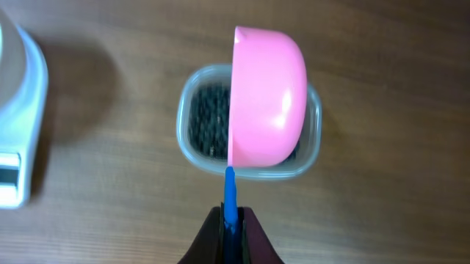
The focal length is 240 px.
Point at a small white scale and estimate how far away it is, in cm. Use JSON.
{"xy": [23, 97], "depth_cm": 27.0}
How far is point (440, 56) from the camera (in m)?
0.40
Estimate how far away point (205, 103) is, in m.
0.28
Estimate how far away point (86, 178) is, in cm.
30.0
